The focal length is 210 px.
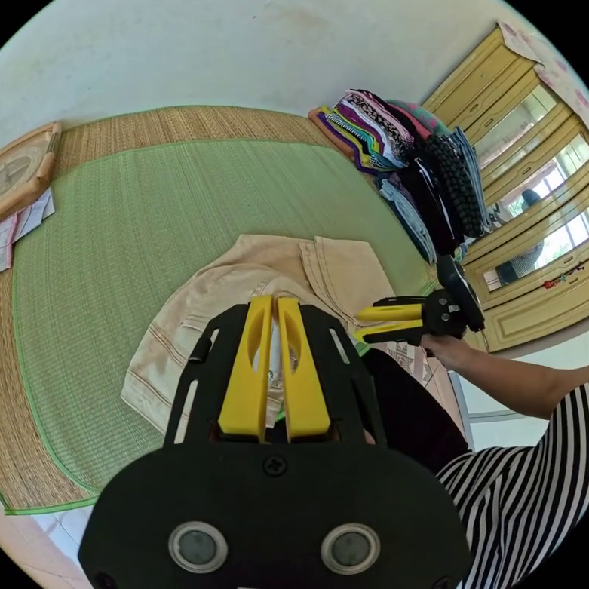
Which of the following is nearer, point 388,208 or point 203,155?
point 203,155

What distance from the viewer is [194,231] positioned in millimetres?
415

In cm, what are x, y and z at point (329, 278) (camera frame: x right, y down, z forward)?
(8.6, -3.9, 50.7)

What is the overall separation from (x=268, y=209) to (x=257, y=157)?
0.235 m

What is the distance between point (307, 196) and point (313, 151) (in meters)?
0.326

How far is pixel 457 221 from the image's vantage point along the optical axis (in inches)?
28.70

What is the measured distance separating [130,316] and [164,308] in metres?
0.073

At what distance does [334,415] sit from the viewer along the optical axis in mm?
63

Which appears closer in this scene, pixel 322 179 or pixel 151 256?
pixel 151 256

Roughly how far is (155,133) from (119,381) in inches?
27.67

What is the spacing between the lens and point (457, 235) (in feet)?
2.506

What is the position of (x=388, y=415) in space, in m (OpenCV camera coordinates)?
(0.202, 0.247, 0.375)

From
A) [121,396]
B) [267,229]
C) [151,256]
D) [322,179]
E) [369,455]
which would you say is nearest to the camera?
[369,455]

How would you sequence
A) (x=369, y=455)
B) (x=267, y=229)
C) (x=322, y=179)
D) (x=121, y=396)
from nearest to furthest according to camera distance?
1. (x=369, y=455)
2. (x=121, y=396)
3. (x=267, y=229)
4. (x=322, y=179)

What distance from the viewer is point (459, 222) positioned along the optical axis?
2.366ft

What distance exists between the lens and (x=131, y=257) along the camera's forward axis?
1.094ft

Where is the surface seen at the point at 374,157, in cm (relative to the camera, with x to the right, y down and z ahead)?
(38.0, -63.6, 83.7)

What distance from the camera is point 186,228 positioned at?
0.409m

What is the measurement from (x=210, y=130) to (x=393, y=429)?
991 mm

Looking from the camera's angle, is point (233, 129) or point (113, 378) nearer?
point (113, 378)

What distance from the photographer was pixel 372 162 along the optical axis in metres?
0.868

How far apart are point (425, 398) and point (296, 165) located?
0.801 metres

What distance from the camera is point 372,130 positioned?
2.531ft
